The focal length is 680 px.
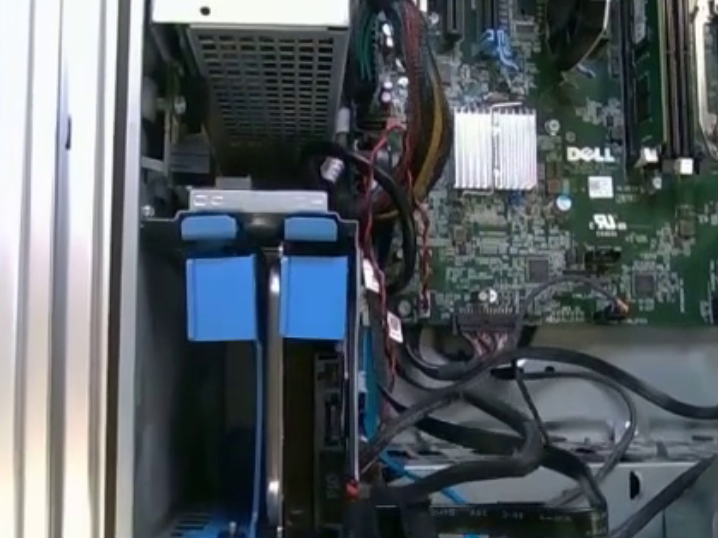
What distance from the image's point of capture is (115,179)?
20.2 centimetres

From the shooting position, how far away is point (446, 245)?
1.186ft

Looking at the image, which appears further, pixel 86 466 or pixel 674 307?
pixel 674 307

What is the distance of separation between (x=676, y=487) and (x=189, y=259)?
198 millimetres

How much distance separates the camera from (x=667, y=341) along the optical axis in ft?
1.24

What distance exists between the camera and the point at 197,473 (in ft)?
1.07

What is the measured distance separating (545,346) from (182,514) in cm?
20.2

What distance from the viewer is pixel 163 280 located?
23.2 centimetres

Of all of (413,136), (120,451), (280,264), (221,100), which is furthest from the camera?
(413,136)

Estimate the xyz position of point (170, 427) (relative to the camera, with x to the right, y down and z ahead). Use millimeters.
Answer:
(-75, 63, 262)

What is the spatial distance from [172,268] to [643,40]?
0.28 m

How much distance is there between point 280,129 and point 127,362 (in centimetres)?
14.5

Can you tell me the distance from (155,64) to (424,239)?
175 millimetres

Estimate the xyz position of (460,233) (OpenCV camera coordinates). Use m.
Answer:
(0.052, -0.018, 0.360)

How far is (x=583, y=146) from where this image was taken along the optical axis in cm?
37.8

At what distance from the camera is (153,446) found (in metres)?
0.23

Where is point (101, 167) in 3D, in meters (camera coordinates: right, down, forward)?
(-0.143, -0.056, 0.375)

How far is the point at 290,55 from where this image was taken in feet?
0.79

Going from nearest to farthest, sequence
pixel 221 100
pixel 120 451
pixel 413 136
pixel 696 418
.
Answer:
pixel 120 451 < pixel 221 100 < pixel 413 136 < pixel 696 418

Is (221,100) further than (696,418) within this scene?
No

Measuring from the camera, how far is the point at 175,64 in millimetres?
241

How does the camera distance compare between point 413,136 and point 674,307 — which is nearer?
point 413,136

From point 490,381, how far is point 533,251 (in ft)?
0.24
